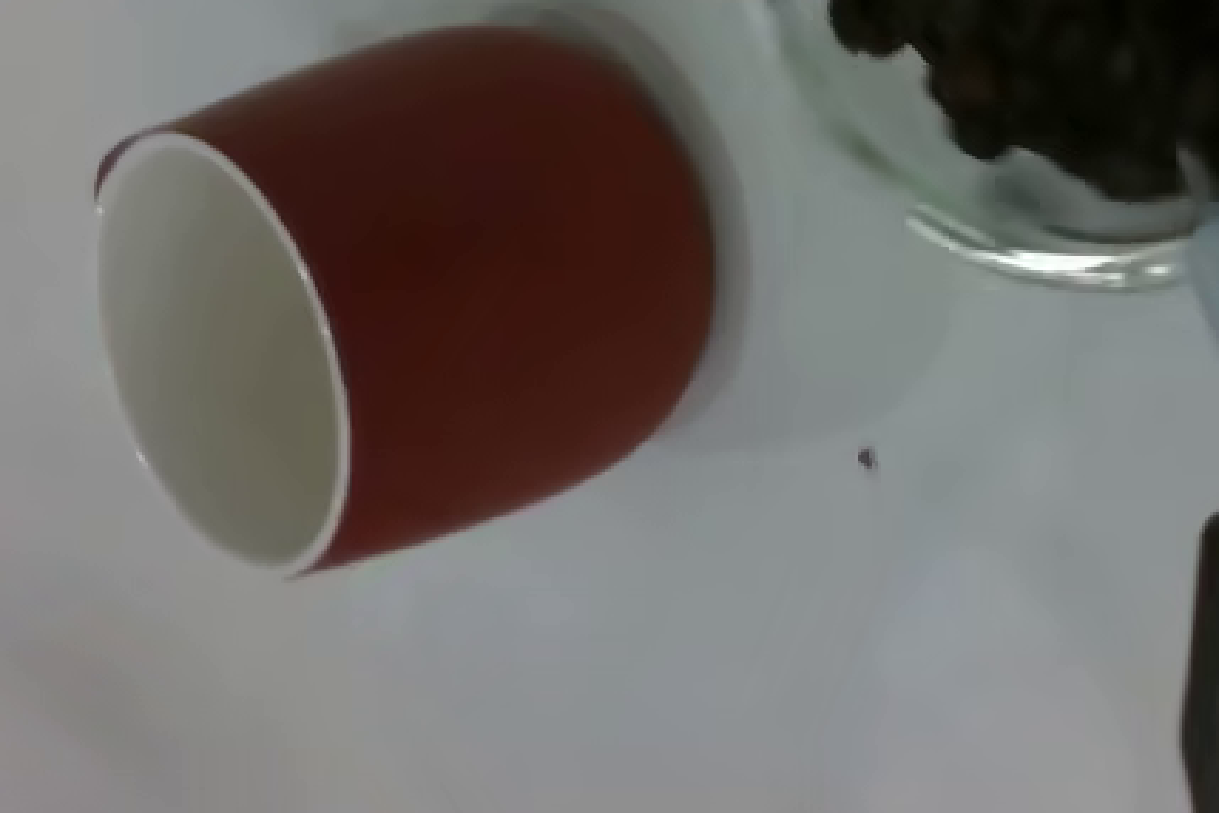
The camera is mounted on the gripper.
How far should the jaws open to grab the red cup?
115mm
